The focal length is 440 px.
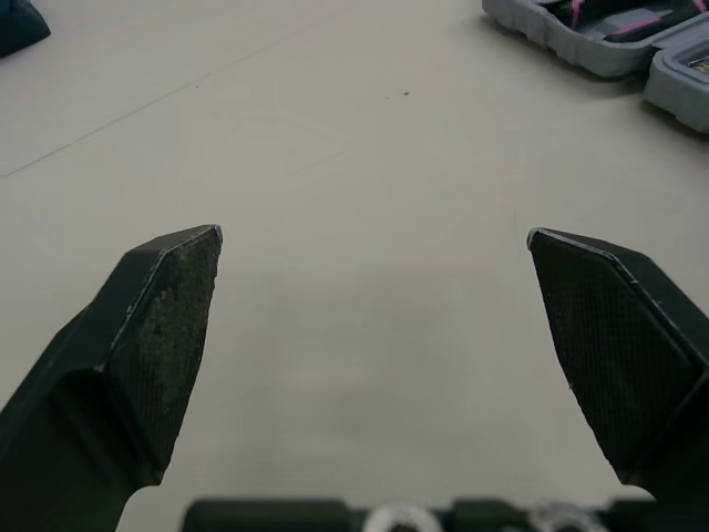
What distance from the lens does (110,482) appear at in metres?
0.061

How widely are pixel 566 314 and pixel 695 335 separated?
0.026m

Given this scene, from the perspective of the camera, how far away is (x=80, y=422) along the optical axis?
5.5 centimetres

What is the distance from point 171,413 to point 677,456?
0.247 feet

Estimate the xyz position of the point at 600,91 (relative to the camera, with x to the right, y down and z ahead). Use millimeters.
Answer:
(128, -91, 223)

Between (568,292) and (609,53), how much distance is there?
0.200 meters

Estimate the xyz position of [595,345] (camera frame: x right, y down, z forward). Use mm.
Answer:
(41, 13, 73)

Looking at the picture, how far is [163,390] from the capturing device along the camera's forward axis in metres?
0.067

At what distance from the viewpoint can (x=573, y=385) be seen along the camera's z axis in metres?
0.080

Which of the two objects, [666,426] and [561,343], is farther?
[561,343]

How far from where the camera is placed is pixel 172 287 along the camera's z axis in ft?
0.233

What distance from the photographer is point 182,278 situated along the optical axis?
7.6 cm

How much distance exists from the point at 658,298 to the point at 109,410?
0.078 meters

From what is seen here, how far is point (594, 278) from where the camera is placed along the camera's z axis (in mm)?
73

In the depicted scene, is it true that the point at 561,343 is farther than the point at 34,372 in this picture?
Yes

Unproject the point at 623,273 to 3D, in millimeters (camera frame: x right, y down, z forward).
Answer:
(42, 1, 67)

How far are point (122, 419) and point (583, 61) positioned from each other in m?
0.267

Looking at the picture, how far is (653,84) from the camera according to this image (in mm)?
204

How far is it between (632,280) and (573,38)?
0.220m

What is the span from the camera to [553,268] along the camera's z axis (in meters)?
0.089
